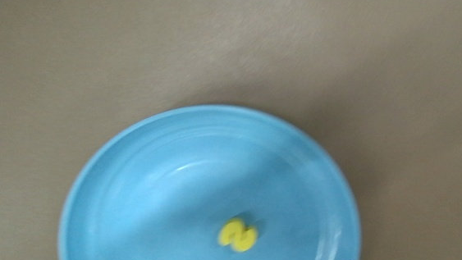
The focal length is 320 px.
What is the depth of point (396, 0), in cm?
21.2
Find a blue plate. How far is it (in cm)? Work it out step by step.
Position in the image: (153, 199)
Edge pixels: (61, 223), (359, 223)
Size in pixels = 359 - 61 = 298 px
Physical size ≈ 19.1 cm
Distance from the camera = focal length × physical size / size in pixels = 320 × 19.1 / 298 = 20.5 cm
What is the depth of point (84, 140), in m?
0.21
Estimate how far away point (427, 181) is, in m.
0.24
